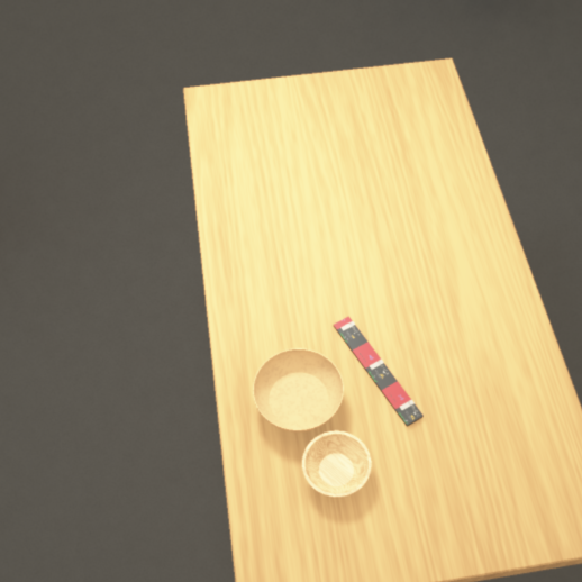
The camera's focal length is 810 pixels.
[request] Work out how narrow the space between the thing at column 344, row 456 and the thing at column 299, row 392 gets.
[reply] about 0.4 inches
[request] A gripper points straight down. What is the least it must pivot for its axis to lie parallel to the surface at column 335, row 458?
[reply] about 87°
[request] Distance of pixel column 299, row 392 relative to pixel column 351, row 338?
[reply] about 4.6 inches
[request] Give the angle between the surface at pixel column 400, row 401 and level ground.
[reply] about 1°
